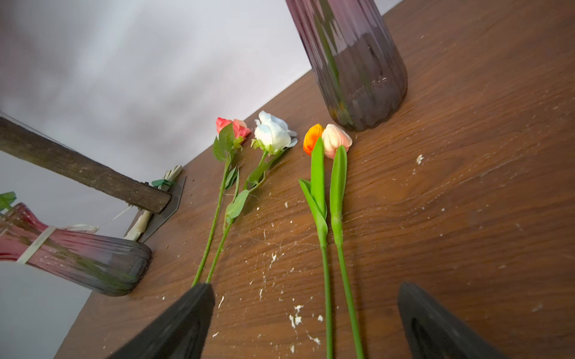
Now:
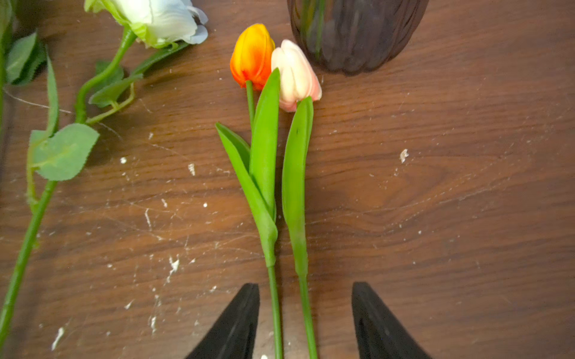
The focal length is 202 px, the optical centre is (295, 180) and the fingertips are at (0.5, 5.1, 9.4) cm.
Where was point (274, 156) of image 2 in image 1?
[323, 181]
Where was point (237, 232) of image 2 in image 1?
[307, 233]
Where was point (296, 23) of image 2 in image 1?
[331, 115]
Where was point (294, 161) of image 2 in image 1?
[333, 180]
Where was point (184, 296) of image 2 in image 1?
[276, 275]
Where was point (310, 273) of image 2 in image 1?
[352, 253]
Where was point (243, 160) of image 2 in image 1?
[308, 189]
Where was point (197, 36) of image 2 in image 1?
[292, 143]
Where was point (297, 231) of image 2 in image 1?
[335, 219]
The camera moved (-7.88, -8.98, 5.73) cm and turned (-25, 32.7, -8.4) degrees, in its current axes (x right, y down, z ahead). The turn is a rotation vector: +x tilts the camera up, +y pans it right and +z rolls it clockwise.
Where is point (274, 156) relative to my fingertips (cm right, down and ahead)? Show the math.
Same point in image 1: (323, 181)
Lens distortion: small
Without the rotation = (323, 181) rotated by (25, -32.7, 8.4) degrees = (204, 75)
Disparity in y = 75 - 156 = -81 px
Pixels from centre = 75 - 180 = -105 px
Depth = (focal length · move down - pixels from centre · move ahead) / disparity = (202 · (-8.98) - (-105) · 5.73) / (-81) = (-1813.96 - (-601.65)) / (-81) = -1212.31 / (-81) = 15.0 cm
Right of the camera = (x - centre x) · depth / focal length = (274 - 295) · 15.0 / 202 = -1.6 cm
Down from the camera = (y - centre y) · depth / focal length = (156 - 180) · 15.0 / 202 = -1.8 cm
Offset = (right, down, depth) - fingertips = (-1.6, -1.8, 15.0) - (0.5, 5.1, 9.4) = (-2.1, -6.9, 5.6) cm
Between the fingers? no
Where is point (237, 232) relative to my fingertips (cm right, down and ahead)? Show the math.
Same point in image 1: (307, 233)
Lens distortion: small
Without the rotation = (307, 233) rotated by (25, -32.7, 8.4) degrees = (179, 134)
Disparity in y = 134 - 232 = -98 px
Pixels from centre = 134 - 180 = -46 px
Depth = (focal length · move down - pixels from centre · move ahead) / disparity = (202 · (-8.98) - (-46) · 5.73) / (-98) = (-1813.96 - (-263.58)) / (-98) = -1550.38 / (-98) = 15.8 cm
Right of the camera ≈ -4.5 cm
Down from the camera ≈ 3.8 cm
Offset = (right, down, depth) - fingertips = (-4.5, 3.8, 15.8) - (0.5, 5.1, 9.4) = (-5.0, -1.3, 6.4) cm
Between the fingers? no
